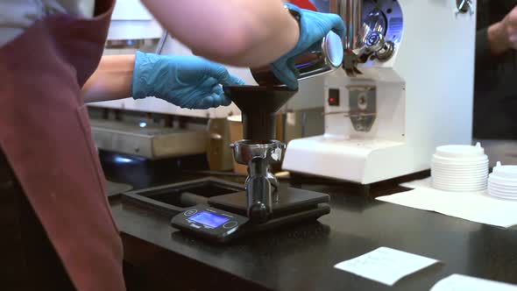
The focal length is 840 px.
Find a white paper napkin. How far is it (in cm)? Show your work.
Location: (385, 265)
Opposite edges: (334, 266), (437, 261)
Span in pixels = √((437 − 334)² + (266 − 261)²) = 103 px
Physical span ≈ 11.8 cm
Distance = focal length × physical span / span in pixels = 840 × 11.8 / 103 = 96.2 cm
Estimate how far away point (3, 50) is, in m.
0.833
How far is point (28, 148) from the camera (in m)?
0.839
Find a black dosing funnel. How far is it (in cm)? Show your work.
Location: (258, 109)
Opposite edges: (255, 86), (265, 142)
Span in pixels = √((265 − 255)² + (142 − 86)²) = 57 px
Physical span ≈ 7.1 cm
Distance = focal length × physical span / span in pixels = 840 × 7.1 / 57 = 104.6 cm
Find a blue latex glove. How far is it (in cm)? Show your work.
Location: (181, 80)
Opposite edges: (133, 73), (244, 83)
Span in pixels = √((244 − 133)² + (83 − 73)²) = 111 px
Physical span ≈ 15.1 cm
Distance = focal length × physical span / span in pixels = 840 × 15.1 / 111 = 114.3 cm
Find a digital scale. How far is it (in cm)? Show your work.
Location: (237, 218)
Opposite edges: (173, 225), (329, 201)
Span in pixels = √((329 − 173)² + (225 − 201)²) = 158 px
Physical span ≈ 20.5 cm
Distance = focal length × physical span / span in pixels = 840 × 20.5 / 158 = 109.0 cm
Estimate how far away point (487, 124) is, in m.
1.560
